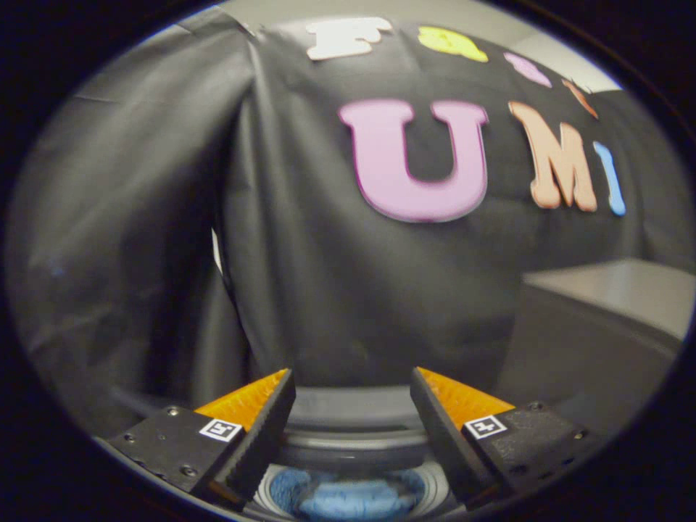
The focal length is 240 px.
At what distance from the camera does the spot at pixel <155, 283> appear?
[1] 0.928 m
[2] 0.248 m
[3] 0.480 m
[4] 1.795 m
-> [2] 0.248 m
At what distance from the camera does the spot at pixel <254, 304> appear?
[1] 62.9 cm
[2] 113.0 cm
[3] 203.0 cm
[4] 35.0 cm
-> [4] 35.0 cm
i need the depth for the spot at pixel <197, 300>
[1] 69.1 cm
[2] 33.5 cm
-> [2] 33.5 cm
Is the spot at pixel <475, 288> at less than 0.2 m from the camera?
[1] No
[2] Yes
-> [1] No
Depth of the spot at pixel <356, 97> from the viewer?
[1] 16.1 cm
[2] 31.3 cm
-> [2] 31.3 cm
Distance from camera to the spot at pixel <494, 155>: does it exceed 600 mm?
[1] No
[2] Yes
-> [1] No
